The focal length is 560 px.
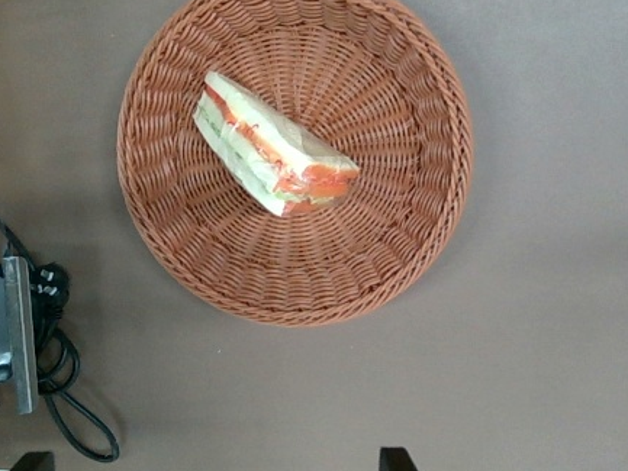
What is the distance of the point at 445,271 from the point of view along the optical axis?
1.763ft

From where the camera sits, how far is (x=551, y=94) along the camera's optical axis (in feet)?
1.61

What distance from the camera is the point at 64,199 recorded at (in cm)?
53.8

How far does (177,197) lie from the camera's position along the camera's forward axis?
51.4cm

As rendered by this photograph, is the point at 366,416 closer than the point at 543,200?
No

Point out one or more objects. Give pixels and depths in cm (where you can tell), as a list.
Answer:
- sandwich (267,145): 41.6 cm
- round reddish-brown basket (409,242): 48.9 cm
- cable (63,373)

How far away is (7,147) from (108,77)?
12.3 cm

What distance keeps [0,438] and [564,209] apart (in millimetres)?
639

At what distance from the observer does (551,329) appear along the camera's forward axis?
0.55 m

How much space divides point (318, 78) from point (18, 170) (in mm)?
303

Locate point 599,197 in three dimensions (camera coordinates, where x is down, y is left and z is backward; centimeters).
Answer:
(-3.4, -25.7, -51.2)

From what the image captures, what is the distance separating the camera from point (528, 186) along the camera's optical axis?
0.51 m

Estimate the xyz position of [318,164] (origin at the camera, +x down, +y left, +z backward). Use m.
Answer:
(-0.052, -0.003, -0.415)

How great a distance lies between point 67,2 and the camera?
491 mm

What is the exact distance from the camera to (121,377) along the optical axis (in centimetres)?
58.7

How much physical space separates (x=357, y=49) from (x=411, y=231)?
0.529 feet

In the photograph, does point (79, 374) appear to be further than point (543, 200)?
Yes

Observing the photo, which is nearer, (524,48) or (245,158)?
(245,158)
